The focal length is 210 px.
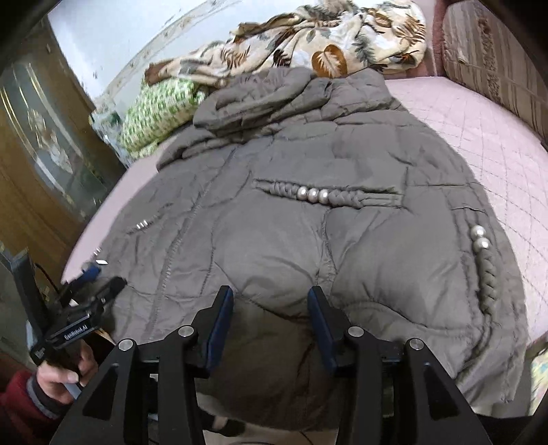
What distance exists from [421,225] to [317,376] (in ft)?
0.354

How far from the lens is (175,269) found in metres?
0.174

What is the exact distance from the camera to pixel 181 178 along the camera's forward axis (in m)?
0.315

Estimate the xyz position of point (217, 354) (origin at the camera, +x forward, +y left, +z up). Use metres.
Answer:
(0.071, 0.021, -0.046)

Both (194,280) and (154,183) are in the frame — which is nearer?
(194,280)

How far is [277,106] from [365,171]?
21.1 centimetres

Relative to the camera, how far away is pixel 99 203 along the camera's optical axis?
981mm

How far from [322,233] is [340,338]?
82mm

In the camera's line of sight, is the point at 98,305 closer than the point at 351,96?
Yes

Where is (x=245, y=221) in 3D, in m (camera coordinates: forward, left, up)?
(0.169, 0.020, 0.011)

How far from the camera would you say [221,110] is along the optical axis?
1.050ft

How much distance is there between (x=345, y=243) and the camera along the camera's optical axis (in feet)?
0.420

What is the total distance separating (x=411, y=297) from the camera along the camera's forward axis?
0.283ft

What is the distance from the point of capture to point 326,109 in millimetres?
265

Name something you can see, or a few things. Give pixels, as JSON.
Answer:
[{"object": "leaf-patterned blanket", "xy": [325, 41]}, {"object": "wooden cabinet", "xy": [41, 164]}]

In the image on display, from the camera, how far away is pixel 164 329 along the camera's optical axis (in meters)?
0.143

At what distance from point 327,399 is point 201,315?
0.081 m

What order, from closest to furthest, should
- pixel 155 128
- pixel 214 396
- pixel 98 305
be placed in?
pixel 214 396 < pixel 98 305 < pixel 155 128
